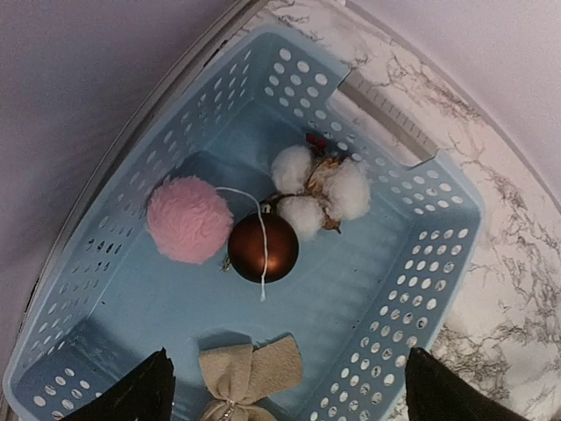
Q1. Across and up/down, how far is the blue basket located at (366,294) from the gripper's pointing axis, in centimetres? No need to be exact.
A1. Go 7 centimetres right and 8 centimetres down.

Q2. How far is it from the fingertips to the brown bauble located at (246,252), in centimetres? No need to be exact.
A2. It's 10 centimetres.

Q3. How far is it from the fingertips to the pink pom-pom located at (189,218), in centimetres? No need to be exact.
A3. It's 11 centimetres.

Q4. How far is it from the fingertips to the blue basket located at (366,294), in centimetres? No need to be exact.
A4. It's 17 centimetres.

